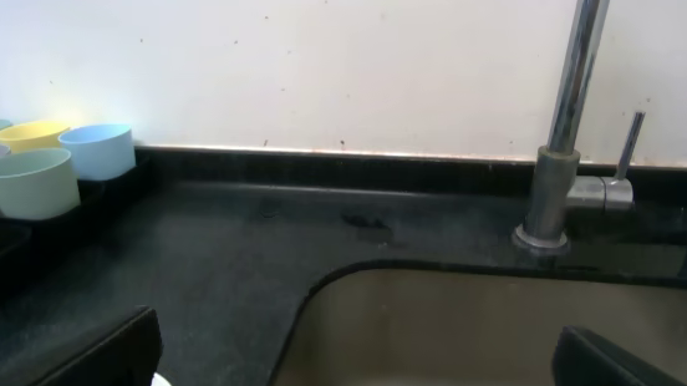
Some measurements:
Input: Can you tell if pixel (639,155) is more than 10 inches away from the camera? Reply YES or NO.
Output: YES
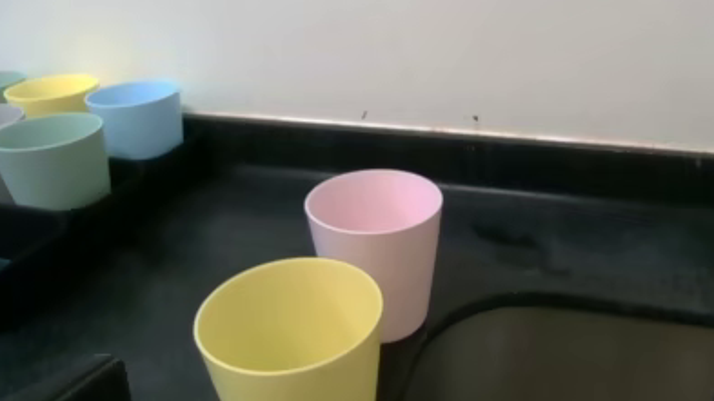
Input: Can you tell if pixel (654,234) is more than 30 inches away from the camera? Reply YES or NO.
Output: NO
